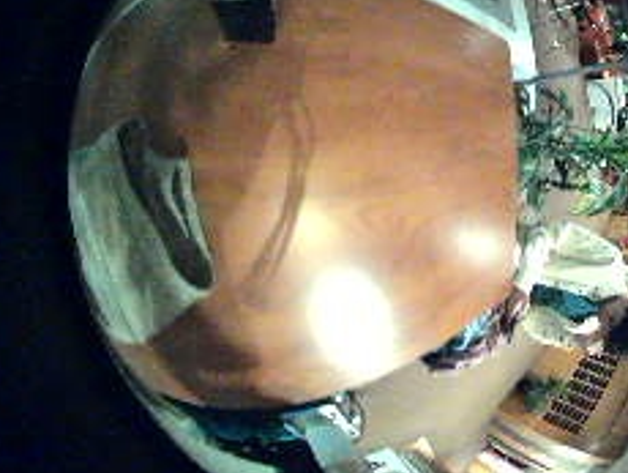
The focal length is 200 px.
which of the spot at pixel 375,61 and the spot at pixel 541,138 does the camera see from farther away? the spot at pixel 541,138
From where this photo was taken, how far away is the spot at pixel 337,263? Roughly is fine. 261mm
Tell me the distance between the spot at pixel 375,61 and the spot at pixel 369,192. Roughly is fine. 163mm
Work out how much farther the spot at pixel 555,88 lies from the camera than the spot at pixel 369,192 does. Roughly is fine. 468mm
